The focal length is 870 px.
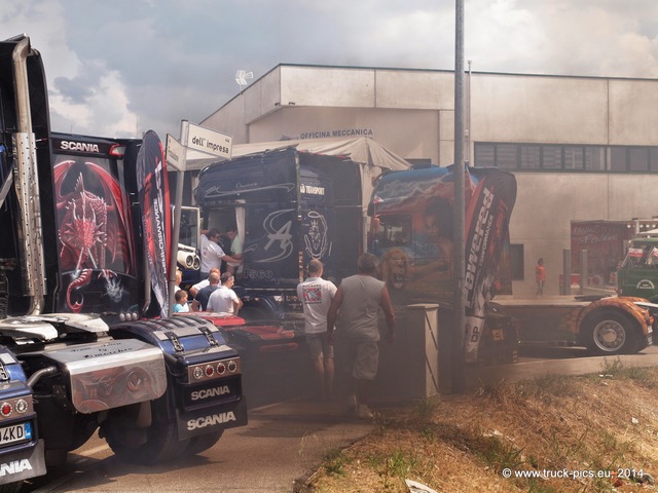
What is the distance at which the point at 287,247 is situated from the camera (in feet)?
38.9

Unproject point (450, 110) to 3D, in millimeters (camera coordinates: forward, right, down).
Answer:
(21656, 3027, -3385)

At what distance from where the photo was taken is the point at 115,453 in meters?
6.30

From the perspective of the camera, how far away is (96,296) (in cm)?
635

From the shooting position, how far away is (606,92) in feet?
58.2

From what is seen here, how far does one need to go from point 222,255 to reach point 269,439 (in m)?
5.67

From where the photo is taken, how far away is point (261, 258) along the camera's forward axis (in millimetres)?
12094

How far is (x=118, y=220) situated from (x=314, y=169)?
6212 mm

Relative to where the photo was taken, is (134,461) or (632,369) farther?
(632,369)

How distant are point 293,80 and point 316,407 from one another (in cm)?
1193

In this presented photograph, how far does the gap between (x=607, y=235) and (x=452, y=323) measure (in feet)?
31.8

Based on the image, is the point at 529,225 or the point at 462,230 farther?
the point at 529,225

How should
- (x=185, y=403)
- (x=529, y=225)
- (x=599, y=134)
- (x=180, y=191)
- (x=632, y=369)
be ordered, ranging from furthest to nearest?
(x=599, y=134)
(x=529, y=225)
(x=632, y=369)
(x=180, y=191)
(x=185, y=403)

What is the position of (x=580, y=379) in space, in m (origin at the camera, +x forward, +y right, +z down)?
(10.90, 3.14, 1.66)

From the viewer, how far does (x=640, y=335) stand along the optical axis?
14.0 metres

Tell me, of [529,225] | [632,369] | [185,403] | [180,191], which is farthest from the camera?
[529,225]

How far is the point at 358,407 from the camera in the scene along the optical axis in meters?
8.39

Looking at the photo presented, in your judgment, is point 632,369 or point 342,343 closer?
point 342,343

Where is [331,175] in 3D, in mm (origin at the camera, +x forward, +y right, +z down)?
(13008, 38, -1066)

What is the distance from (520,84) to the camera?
1742 centimetres

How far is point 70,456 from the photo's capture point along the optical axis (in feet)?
21.5

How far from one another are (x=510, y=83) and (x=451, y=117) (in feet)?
9.29

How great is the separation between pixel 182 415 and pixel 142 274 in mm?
1329
